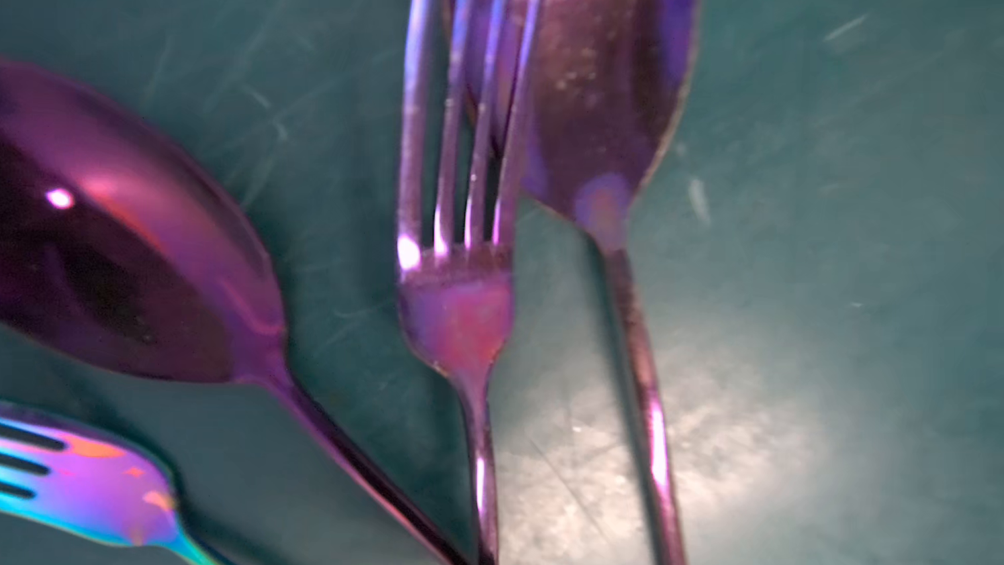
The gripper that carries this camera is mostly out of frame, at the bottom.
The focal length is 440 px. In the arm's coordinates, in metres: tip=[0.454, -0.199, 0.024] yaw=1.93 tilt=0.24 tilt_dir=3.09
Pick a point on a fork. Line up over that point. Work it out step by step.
Fork: pixel (64, 474)
Going straight down, the gripper lands at: (491, 535)
Gap right in the image ≈ -0.085 m
Gap up in the image ≈ 0.022 m
Image right, in the arm's axes = (cos(yaw), sin(yaw)) = (cos(1.93), sin(1.93)) = (-0.352, 0.936)
Image up, in the arm's axes = (-sin(yaw), cos(yaw)) = (-0.936, -0.352)
Move = gap right × image right + gap up × image up = -0.085 × (-0.352, 0.936) + 0.022 × (-0.936, -0.352) = (0.009, -0.087) m
New position = tip + move = (0.454, -0.199) + (0.009, -0.087) = (0.463, -0.286) m
Distance to move = √(0.009² + (-0.087)²) = 0.087 m
Lined up already (within 0.02 m)? 0.087 ≥ 0.02, so no
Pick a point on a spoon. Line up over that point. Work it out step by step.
Spoon: pixel (611, 71)
Going straight down, the gripper lands at: (491, 535)
Gap right in the image ≈ 0.021 m
Gap up in the image ≈ 0.090 m
Image right, in the arm's axes = (cos(yaw), sin(yaw)) = (cos(1.93), sin(1.93)) = (-0.352, 0.936)
Image up, in the arm's axes = (-sin(yaw), cos(yaw)) = (-0.936, -0.352)
Move = gap right × image right + gap up × image up = 0.021 × (-0.352, 0.936) + 0.090 × (-0.936, -0.352) = (-0.092, -0.012) m
New position = tip + move = (0.454, -0.199) + (-0.092, -0.012) = (0.362, -0.211) m
Distance to move = √((-0.092)² + (-0.012)²) = 0.093 m
Lined up already (within 0.02 m)? 0.093 ≥ 0.02, so no
